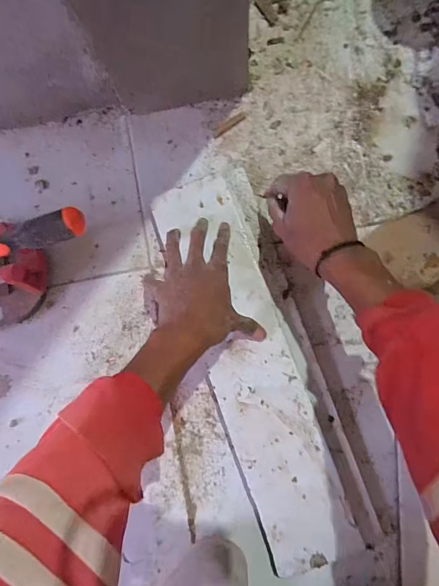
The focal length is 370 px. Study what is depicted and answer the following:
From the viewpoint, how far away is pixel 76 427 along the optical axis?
274mm

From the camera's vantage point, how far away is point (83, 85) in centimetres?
49.2

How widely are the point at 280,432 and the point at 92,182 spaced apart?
43.3cm

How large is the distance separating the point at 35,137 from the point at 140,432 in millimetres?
487

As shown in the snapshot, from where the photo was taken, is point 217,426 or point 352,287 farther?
point 217,426

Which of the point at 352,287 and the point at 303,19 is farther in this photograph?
the point at 303,19

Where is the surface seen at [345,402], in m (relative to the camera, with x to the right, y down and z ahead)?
(0.160, 0.139, 0.469)

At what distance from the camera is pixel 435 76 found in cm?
52.7

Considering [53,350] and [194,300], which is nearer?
[194,300]

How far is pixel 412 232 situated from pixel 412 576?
0.415 meters

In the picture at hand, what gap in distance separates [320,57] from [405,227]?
11.15 inches

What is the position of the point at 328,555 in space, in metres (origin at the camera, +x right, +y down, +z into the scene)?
(0.127, 0.306, 0.430)

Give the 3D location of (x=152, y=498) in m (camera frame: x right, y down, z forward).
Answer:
(-0.086, 0.260, 0.469)

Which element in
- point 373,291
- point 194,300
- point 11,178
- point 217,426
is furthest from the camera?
point 11,178

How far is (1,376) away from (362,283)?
0.476 m

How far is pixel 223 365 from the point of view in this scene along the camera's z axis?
46.4 cm

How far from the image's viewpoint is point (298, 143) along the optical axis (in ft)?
1.737

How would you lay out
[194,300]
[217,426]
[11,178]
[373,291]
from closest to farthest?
1. [373,291]
2. [194,300]
3. [217,426]
4. [11,178]

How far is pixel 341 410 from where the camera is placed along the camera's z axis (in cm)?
46.4

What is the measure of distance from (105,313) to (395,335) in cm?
36.8

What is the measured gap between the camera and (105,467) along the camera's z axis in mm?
261

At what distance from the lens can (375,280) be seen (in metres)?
0.334

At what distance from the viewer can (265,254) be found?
0.492 meters
